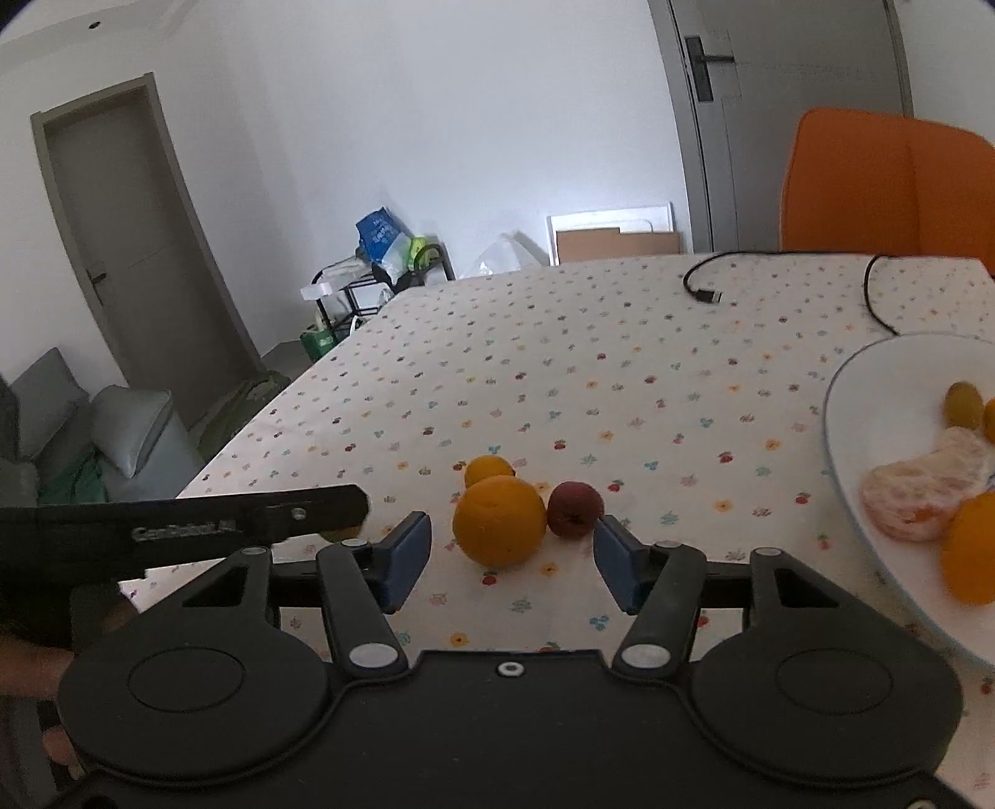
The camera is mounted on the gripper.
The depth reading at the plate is eighteen centimetres.
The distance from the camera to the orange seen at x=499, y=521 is eighteen centimetres.
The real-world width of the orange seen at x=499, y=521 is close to four centimetres.
